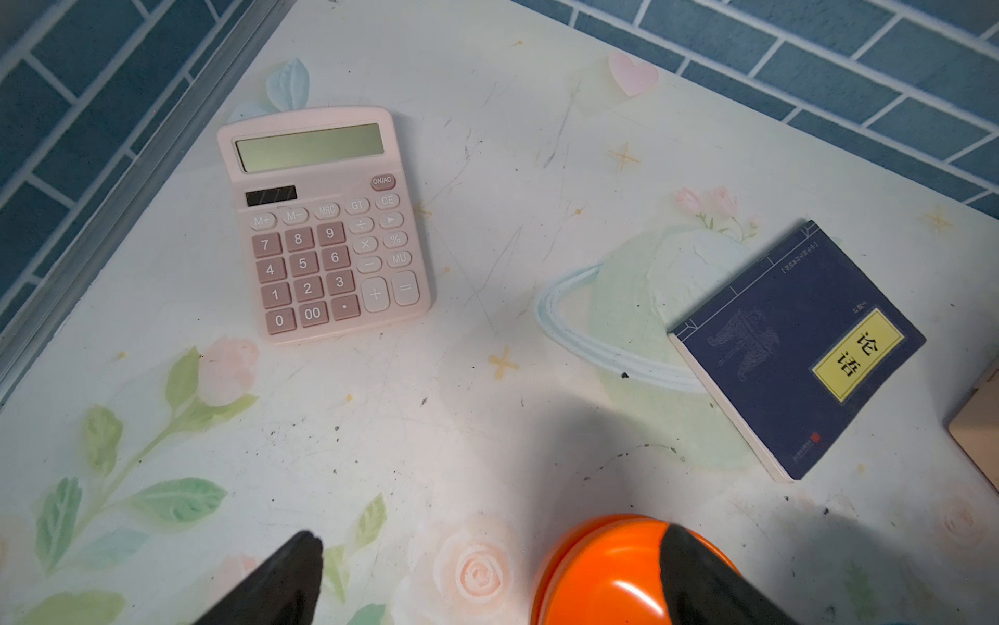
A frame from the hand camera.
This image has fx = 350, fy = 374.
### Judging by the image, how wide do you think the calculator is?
115 mm

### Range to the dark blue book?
283 mm

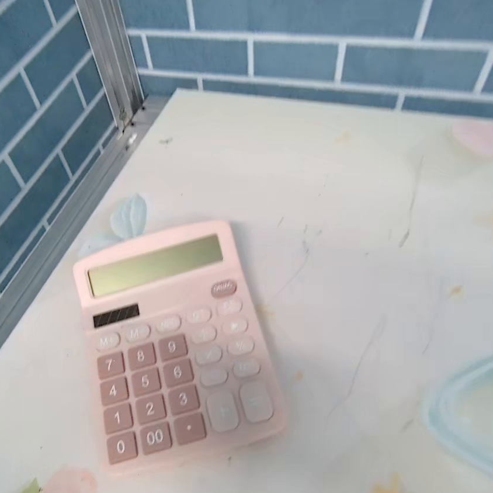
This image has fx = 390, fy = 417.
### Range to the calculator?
239 mm

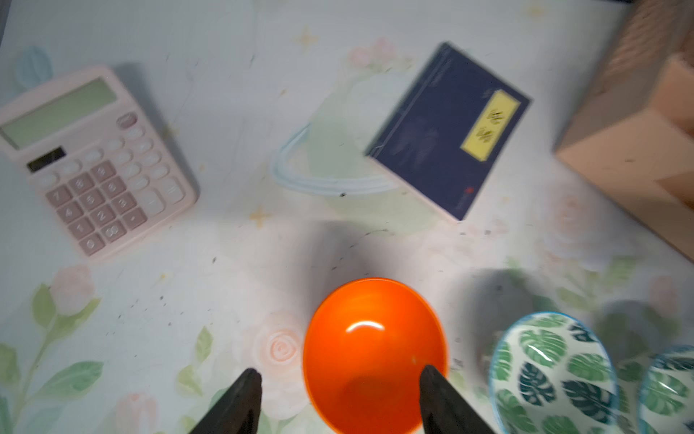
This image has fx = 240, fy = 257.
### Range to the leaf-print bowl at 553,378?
262 mm

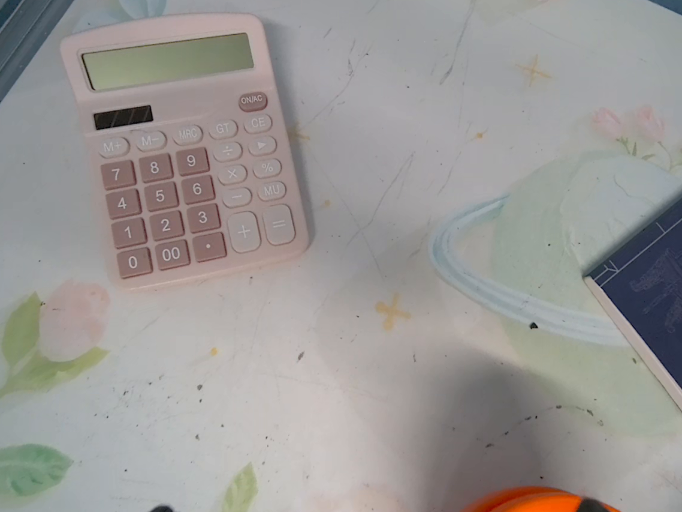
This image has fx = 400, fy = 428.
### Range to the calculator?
240 mm

